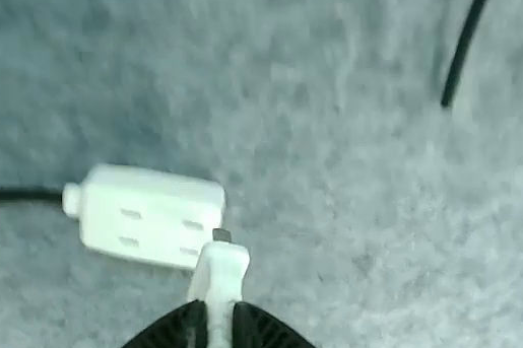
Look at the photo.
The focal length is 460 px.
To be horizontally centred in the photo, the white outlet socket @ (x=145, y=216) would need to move right.
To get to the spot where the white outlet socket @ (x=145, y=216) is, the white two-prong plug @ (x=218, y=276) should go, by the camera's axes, 0.03 m to the left, 0.02 m up and 0.02 m forward.
